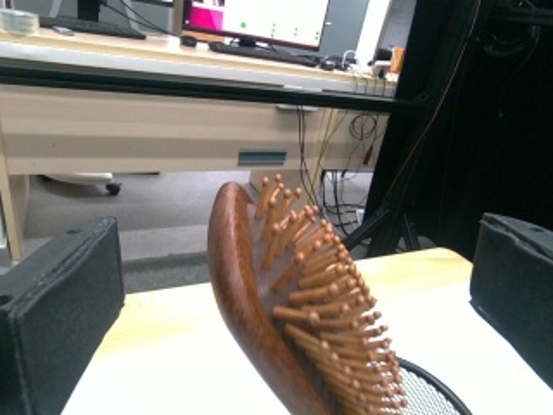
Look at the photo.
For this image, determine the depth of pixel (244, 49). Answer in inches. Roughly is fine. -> 59 in
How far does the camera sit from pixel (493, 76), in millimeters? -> 1301 mm
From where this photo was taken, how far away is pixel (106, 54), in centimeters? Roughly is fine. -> 106 cm
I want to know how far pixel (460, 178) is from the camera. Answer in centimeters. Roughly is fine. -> 146 cm
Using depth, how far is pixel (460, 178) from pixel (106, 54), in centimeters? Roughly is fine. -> 130 cm
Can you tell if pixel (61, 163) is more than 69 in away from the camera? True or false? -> false
